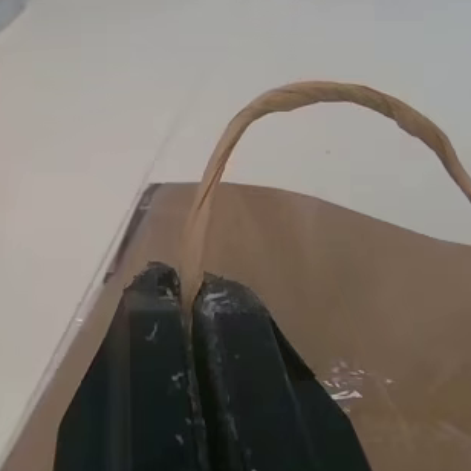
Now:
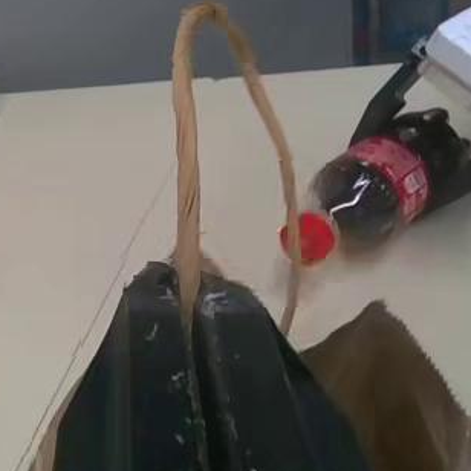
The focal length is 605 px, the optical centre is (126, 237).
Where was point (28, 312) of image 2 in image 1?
[61, 206]
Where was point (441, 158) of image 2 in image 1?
moved
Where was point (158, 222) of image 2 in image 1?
[197, 114]
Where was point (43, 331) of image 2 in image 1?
[77, 224]
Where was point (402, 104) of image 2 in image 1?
moved
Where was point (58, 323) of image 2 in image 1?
[93, 217]
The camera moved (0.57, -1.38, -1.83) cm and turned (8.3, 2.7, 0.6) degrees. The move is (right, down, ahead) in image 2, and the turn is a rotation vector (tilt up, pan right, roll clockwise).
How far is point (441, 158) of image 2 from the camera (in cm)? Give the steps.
Match in image 1: it moved, so can't triangulate
Depth by eye: about 34.8 cm
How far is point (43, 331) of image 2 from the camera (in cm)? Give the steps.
Match in image 1: (77, 224)
Lens distortion: small
Without the rotation = (77, 224) rotated by (-8.3, -2.7, -0.6) degrees = (48, 313)
Parallax in y = 313 - 331 = -18 px
Pixels from centre = 313 - 237 = 76 px
Depth = (focal length * move down - pixels from centre * move ahead) / parallax = (605 * (-1.38) - 76 * (-1.83)) / (-18) = (-834.9 - (-139.08)) / (-18) = -695.82 / (-18) = 38.7 cm
